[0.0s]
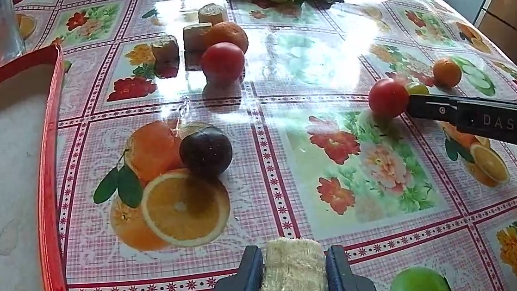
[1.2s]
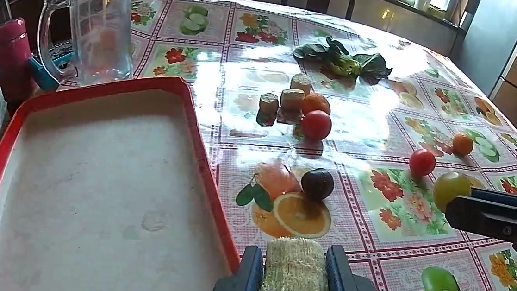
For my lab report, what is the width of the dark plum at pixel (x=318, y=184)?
28 mm.
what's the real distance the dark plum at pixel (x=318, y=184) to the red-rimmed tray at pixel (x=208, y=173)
89 mm.
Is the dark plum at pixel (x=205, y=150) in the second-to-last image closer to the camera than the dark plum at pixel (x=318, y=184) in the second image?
Yes.
